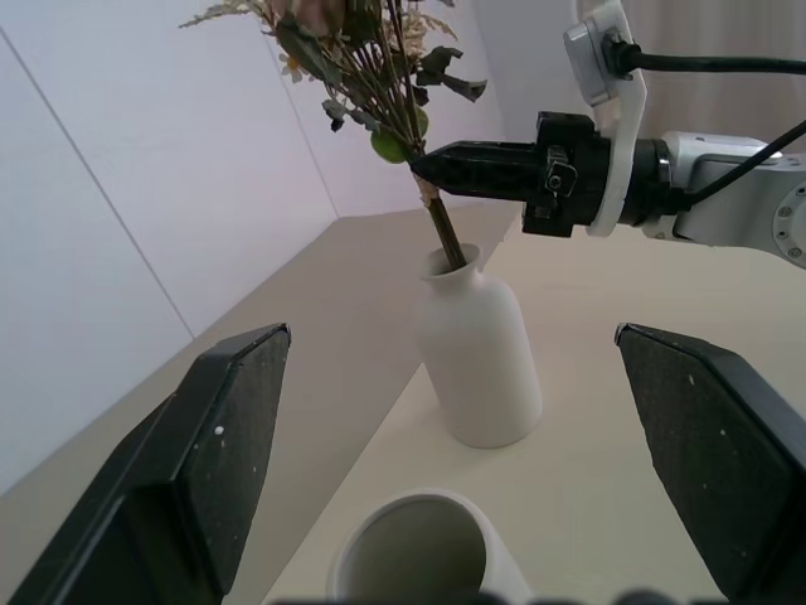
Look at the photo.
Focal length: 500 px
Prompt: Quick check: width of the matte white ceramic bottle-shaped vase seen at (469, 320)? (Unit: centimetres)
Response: 7.4 cm

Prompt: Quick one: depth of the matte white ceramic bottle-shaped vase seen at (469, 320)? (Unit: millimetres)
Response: 324 mm

